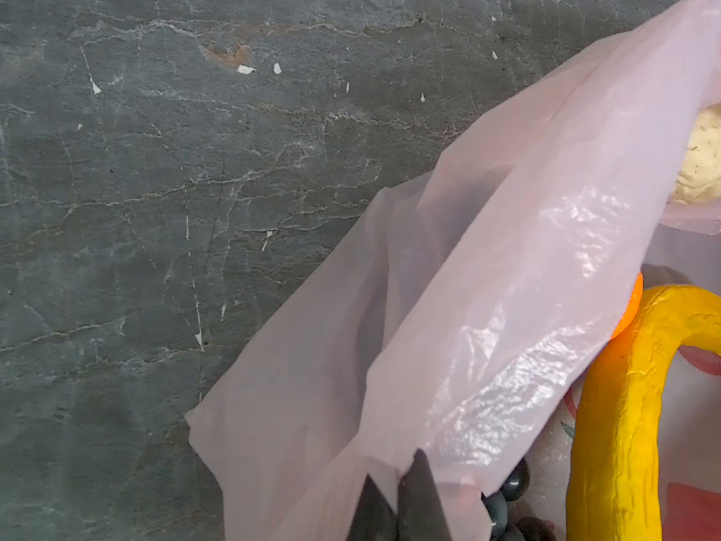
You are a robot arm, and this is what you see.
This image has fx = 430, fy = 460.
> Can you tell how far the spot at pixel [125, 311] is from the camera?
Roughly 16.6 cm
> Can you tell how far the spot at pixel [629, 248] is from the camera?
Roughly 10.2 cm
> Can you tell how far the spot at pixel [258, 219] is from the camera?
Roughly 18.3 cm
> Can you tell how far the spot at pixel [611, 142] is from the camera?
Roughly 9.8 cm
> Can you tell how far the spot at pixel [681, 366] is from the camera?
Roughly 21.6 cm
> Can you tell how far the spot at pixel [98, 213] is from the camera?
Roughly 17.0 cm
